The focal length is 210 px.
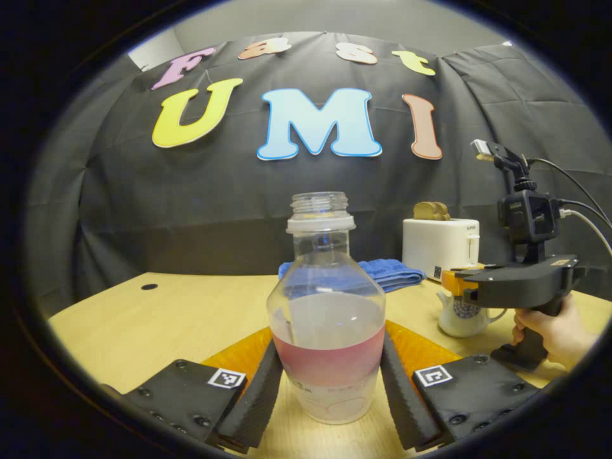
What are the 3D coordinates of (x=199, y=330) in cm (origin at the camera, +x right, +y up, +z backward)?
(-18.5, -18.9, -27.0)

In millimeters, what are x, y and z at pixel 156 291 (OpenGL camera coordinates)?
(-419, -184, -425)

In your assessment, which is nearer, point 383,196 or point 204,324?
point 204,324

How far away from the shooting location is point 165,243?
0.561m

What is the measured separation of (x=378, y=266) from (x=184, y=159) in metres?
0.695

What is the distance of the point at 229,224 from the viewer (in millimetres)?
559

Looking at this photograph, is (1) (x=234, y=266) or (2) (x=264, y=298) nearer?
(2) (x=264, y=298)

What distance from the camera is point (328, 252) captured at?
98mm

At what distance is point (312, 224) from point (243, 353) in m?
0.091

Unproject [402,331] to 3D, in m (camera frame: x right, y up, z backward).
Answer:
(0.060, -0.074, -0.104)

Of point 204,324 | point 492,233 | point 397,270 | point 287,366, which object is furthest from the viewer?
point 492,233

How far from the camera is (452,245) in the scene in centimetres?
36.4

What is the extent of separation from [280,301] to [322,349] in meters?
0.034

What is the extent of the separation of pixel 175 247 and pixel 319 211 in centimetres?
64.0

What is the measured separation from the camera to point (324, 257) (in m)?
0.098

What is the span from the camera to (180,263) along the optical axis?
0.573 meters

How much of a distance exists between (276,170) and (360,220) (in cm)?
28.7

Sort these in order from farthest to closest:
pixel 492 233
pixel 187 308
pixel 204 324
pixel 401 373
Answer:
pixel 492 233, pixel 187 308, pixel 204 324, pixel 401 373

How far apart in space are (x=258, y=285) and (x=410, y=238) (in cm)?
42.8

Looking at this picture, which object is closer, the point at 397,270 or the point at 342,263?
the point at 342,263

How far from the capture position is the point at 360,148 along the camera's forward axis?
1.775 ft

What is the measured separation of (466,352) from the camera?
150 mm

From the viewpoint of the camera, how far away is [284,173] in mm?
547
